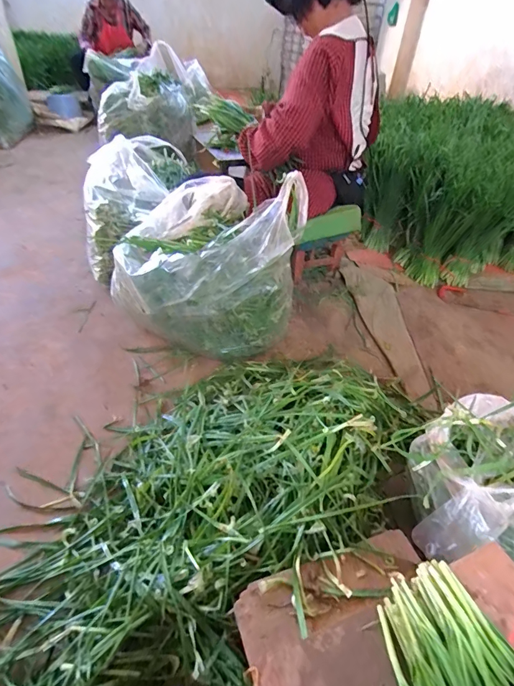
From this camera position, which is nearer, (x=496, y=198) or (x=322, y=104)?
(x=322, y=104)

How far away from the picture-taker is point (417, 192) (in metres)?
1.533

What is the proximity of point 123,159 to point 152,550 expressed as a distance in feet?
3.752

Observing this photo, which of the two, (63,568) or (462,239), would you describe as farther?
(462,239)

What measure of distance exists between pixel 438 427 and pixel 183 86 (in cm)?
186.4

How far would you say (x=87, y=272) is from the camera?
63.17 inches

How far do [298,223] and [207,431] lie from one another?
574mm

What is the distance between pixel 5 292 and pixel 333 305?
44.21 inches

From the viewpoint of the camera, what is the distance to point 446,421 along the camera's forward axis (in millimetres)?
740

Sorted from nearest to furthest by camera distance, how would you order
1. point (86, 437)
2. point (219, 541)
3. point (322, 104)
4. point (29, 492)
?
point (219, 541) → point (29, 492) → point (86, 437) → point (322, 104)

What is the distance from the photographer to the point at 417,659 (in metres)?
0.437

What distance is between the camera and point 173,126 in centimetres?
180.5

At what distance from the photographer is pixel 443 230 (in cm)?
140.3

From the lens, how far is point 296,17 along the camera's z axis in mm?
1173

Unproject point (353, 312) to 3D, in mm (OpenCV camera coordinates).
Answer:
(313, -98, 1299)

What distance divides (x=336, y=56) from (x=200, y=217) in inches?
22.04

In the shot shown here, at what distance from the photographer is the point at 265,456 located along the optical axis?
2.565 feet

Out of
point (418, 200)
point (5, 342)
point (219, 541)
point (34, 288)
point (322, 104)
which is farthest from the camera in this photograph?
point (418, 200)

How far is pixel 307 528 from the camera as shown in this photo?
682mm

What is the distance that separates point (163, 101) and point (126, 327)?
3.520 ft

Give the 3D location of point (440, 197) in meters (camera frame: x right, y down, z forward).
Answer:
(0.642, -0.507, 1.395)

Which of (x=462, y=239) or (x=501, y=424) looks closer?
(x=501, y=424)

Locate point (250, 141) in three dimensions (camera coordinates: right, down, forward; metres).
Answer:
(-0.019, -0.585, 1.160)
